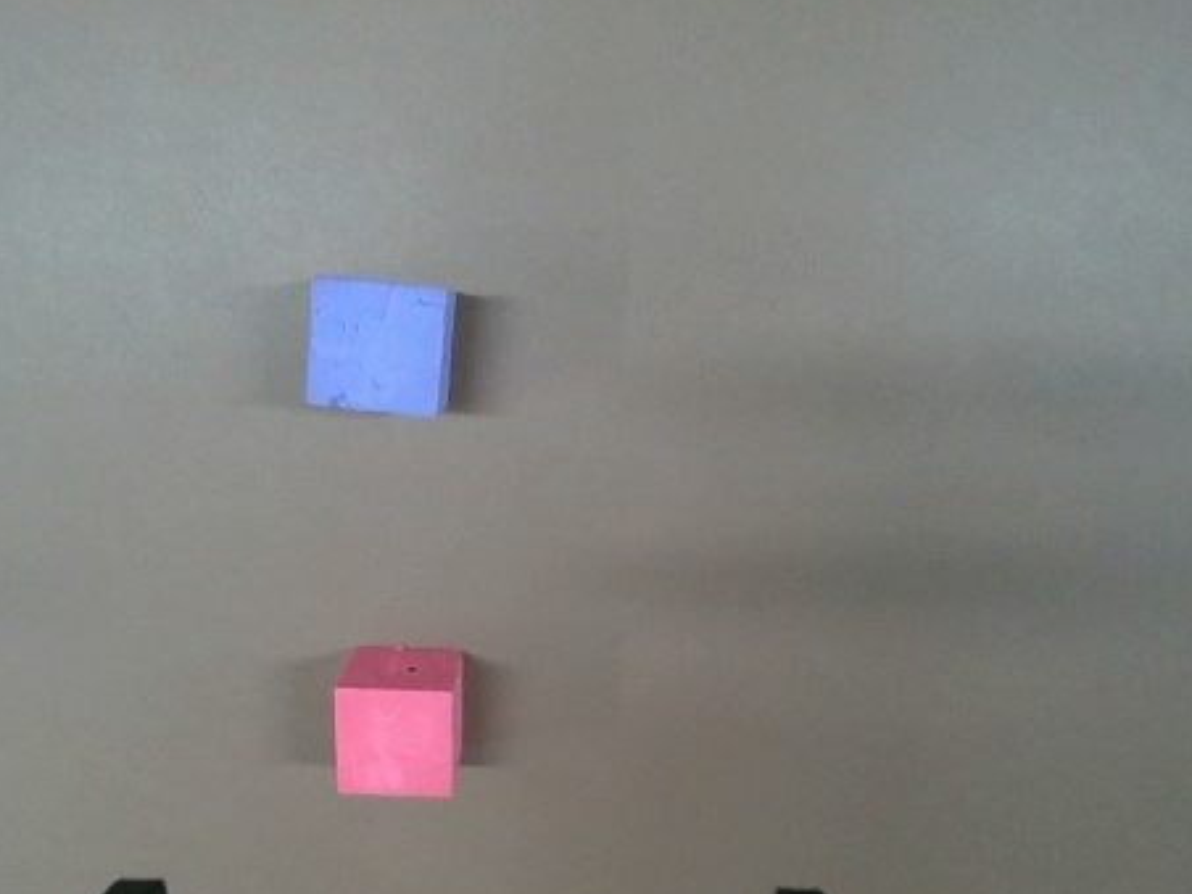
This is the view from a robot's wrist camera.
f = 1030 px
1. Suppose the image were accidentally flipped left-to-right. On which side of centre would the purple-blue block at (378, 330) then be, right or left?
right
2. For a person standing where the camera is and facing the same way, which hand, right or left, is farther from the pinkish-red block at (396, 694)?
right
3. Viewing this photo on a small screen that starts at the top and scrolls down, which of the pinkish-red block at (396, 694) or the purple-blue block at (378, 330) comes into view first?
the purple-blue block
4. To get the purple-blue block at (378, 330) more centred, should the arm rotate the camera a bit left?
yes
